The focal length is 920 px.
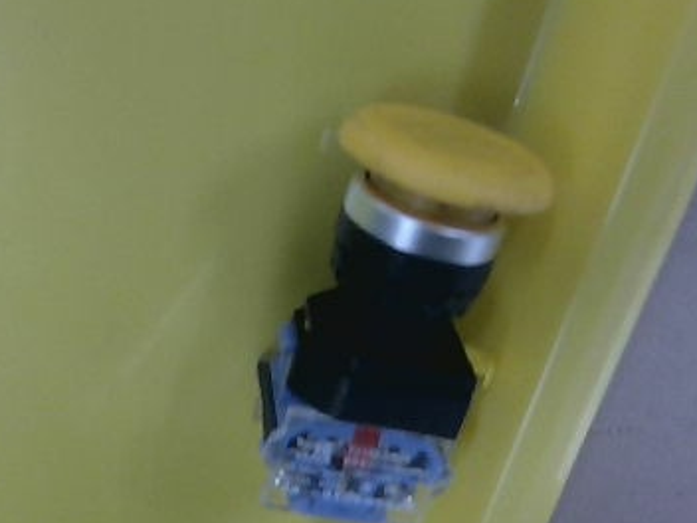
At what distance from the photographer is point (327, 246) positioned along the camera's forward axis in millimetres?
195

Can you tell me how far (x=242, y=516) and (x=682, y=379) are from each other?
11.2cm

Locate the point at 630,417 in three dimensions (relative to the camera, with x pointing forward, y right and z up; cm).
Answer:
(23.5, 6.9, -3.8)

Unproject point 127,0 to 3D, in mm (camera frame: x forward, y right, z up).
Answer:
(168, -41, 49)

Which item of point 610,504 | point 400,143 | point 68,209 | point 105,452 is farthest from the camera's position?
point 610,504

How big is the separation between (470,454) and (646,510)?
7.8 cm

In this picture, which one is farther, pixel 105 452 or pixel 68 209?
pixel 105 452

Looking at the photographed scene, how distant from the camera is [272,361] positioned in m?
0.194

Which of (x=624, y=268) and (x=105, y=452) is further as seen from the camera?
(x=105, y=452)

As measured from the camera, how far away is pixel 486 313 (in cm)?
19.3

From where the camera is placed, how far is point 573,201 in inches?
6.90

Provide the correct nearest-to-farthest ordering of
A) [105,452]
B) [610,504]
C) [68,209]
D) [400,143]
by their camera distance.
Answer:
[400,143] < [68,209] < [105,452] < [610,504]

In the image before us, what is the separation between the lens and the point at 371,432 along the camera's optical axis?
0.596ft

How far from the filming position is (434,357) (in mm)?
174

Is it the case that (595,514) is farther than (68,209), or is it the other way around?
(595,514)

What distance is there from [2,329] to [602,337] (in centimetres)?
12.2

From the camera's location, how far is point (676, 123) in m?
0.160

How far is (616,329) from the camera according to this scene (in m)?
0.173

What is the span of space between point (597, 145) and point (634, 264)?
2.2 cm

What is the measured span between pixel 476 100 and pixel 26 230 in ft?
0.311

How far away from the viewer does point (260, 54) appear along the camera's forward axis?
17.6cm

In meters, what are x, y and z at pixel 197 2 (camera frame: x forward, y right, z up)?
(0.170, -0.028, 0.049)

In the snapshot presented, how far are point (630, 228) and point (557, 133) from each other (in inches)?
0.95
